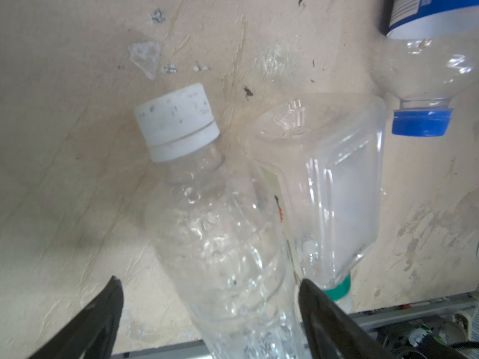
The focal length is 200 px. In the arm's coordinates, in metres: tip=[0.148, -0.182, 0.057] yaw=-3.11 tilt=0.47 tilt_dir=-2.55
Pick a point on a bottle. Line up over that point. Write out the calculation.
Bottle: at (440, 49)
Where the gripper would land: (181, 239)
Offset right in the image: about 0.159 m
Offset up in the image: about 0.114 m
Image right, in the arm's axes = (cos(yaw), sin(yaw)) = (cos(-3.11), sin(-3.11)) = (-1.000, -0.032)
Image up, in the arm's axes = (-sin(yaw), cos(yaw)) = (0.032, -1.000)
Move = offset right * image right + offset up * image up = 0.159 * (-1.000, -0.032) + 0.114 * (0.032, -1.000) = (-0.155, -0.119) m
New position = tip + move = (0.148, -0.182) + (-0.155, -0.119) = (-0.007, -0.301) m
Distance to move = sqrt((-0.155)^2 + (-0.119)^2) = 0.195 m
Already lined up (within 0.02 m)? 0.195 >= 0.02, so no
